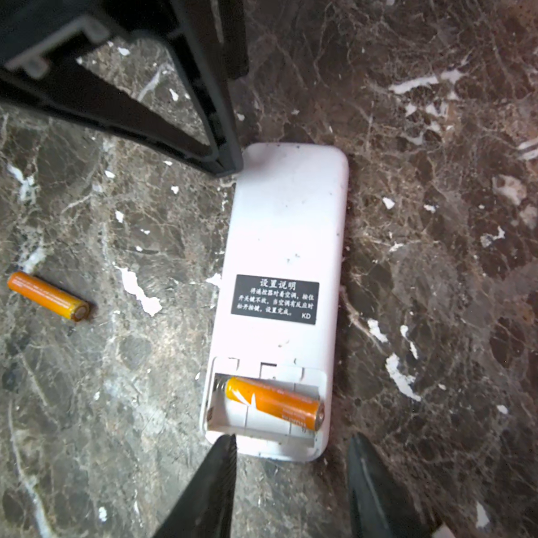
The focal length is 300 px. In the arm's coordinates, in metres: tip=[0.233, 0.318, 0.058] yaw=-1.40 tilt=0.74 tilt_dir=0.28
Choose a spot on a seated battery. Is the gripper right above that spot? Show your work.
Seated battery: pixel (275, 402)
Going straight down, the gripper lands at: (292, 431)
Offset right in the picture ≈ -0.006 m
Offset up in the picture ≈ 0.011 m
Picture right, in the arm's axes = (cos(yaw), sin(yaw)) = (cos(-1.40), sin(-1.40)) = (0.170, -0.985)
Picture up, in the arm's axes = (-sin(yaw), cos(yaw)) = (0.985, 0.170)
Move = offset right × picture right + offset up × picture up = -0.006 × (0.170, -0.985) + 0.011 × (0.985, 0.170) = (0.010, 0.008) m
New position = tip + move = (0.233, 0.318) + (0.010, 0.008) = (0.243, 0.326) m
Length of the move = √(0.010² + 0.008²) = 0.013 m
Lined up (within 0.02 m)? 0.013 < 0.02, so yes
